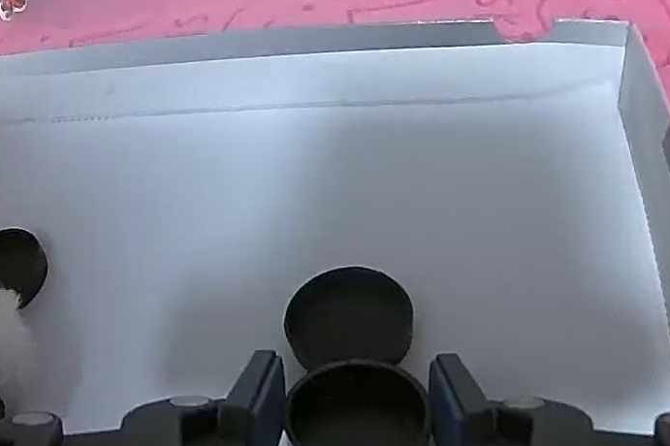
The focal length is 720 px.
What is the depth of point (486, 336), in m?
0.181
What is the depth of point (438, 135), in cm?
23.2
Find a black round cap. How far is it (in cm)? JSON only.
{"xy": [11, 256], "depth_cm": 21.5}
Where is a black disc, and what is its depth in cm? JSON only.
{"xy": [344, 313], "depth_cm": 18.7}
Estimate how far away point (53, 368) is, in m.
0.188
